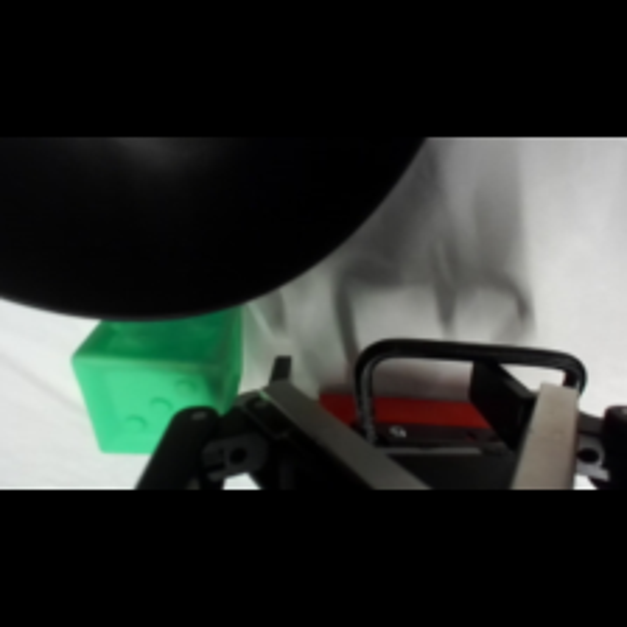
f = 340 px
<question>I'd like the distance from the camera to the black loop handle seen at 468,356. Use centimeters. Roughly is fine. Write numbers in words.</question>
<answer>fourteen centimetres</answer>
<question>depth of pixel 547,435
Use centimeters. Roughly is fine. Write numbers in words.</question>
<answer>nine centimetres</answer>
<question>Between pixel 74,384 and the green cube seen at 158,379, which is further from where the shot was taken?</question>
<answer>pixel 74,384</answer>
